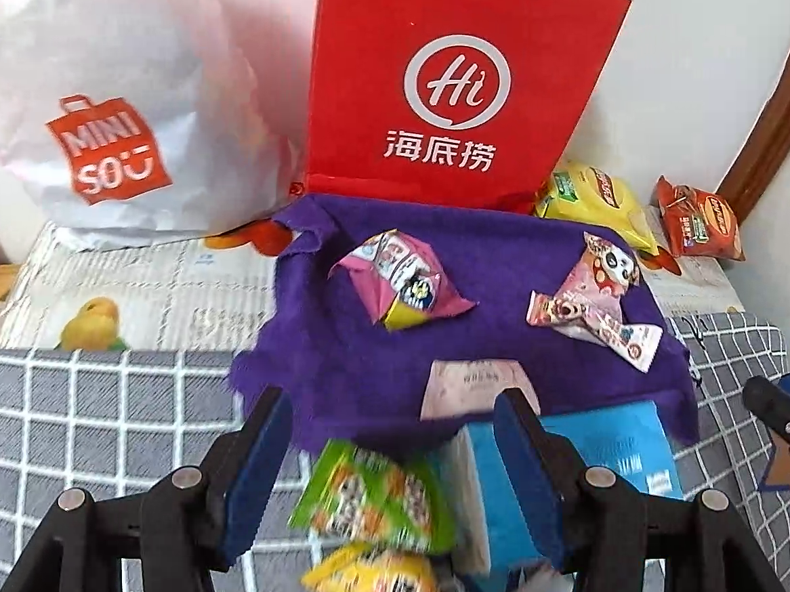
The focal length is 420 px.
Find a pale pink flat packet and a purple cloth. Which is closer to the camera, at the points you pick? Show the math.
Pale pink flat packet: at (474, 385), depth ~ 26.8 cm
Purple cloth: at (467, 260), depth ~ 38.2 cm
Depths: 26.8 < 38.2
Closer: pale pink flat packet
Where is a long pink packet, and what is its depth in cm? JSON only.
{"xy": [595, 307], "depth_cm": 33.9}
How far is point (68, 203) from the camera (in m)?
0.267
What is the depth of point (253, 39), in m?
0.338
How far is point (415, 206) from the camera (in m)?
0.374
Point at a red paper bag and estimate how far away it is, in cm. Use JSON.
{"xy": [460, 89], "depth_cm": 29.7}
